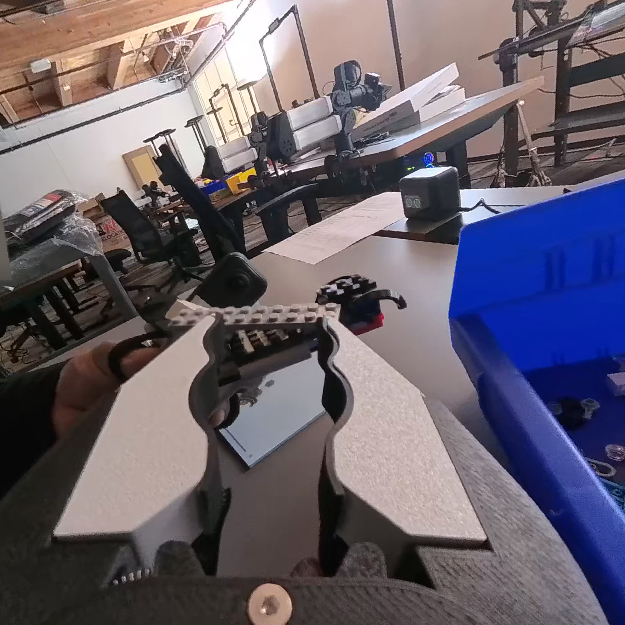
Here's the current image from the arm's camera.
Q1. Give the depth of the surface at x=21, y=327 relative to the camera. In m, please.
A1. 3.693

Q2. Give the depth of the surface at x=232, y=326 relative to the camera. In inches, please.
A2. 6.5

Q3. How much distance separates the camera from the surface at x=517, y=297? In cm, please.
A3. 23.7

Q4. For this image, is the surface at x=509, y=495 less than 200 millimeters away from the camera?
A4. Yes

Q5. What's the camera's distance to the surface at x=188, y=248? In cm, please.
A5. 375.3

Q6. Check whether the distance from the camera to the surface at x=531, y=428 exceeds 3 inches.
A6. Yes

